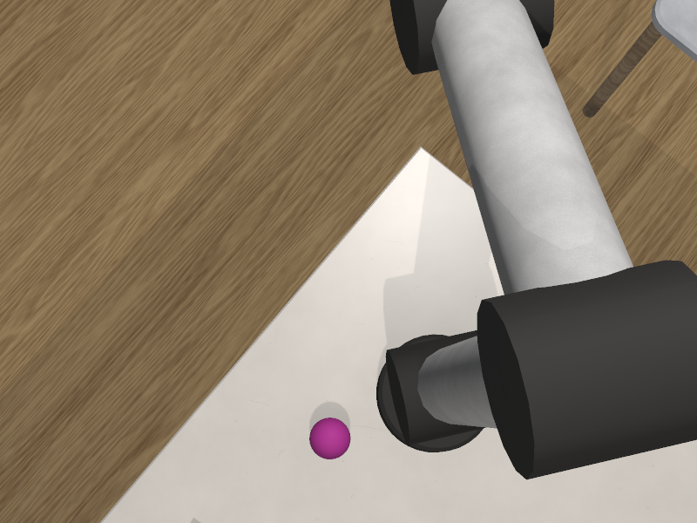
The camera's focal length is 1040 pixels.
What's the range from the camera to the spot at column 434, row 71? (Unit: m) Number only. -> 2.15
The spot at column 190, row 247 is further than the ball near column 329, row 438 by how much? (Unit: m) Number only. -> 1.00
How far off is the spot at column 345, row 447 from whoever took this picture? (Unit: m) Number only. -> 1.07
How far back from the lens is the spot at column 432, row 449? (Unit: m) Number only. -> 1.07
Camera-wise, the spot at column 341, row 67 or the spot at column 395, row 384, which is closer? -> spot at column 395, row 384
